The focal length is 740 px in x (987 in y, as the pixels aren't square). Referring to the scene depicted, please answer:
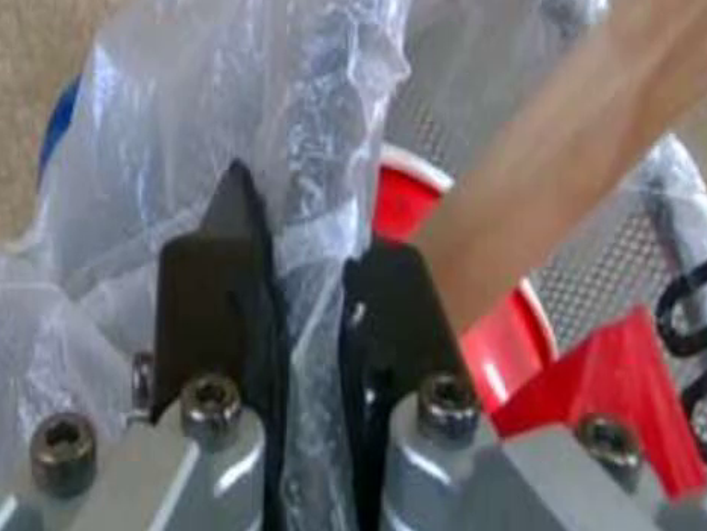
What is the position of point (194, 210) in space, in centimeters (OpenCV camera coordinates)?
(-3.2, -0.9, 14.6)

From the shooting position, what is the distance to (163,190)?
150 millimetres

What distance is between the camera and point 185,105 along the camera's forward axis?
14.9 cm

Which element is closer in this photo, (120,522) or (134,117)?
(120,522)

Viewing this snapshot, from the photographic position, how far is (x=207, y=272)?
10.8 cm

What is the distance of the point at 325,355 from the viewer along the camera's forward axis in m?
0.111

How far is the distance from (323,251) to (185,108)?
51 millimetres

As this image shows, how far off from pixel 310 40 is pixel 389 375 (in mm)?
47

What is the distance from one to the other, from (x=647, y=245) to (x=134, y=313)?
186mm

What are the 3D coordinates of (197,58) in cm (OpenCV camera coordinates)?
(-3.2, -3.2, 14.9)

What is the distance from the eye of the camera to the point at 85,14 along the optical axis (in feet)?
2.085

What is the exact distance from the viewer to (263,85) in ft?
0.449

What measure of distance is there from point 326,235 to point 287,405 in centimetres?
2.1

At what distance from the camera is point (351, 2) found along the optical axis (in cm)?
12.8

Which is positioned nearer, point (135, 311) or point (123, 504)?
point (123, 504)

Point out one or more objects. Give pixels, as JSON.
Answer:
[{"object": "wooden stick", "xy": [641, 96]}, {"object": "crinkled clear bag", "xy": [305, 32]}]

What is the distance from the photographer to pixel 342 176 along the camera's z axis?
119 mm

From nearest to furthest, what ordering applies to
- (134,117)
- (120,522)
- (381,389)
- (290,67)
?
1. (120,522)
2. (381,389)
3. (290,67)
4. (134,117)
